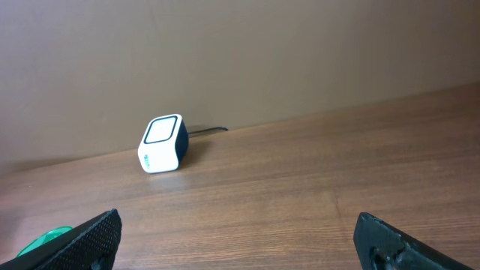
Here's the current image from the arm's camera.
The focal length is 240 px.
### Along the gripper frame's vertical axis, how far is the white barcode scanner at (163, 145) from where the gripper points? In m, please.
Down: 0.16 m

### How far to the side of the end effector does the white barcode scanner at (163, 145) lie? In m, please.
Left: 0.16 m

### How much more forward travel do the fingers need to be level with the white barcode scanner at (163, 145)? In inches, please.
15 in

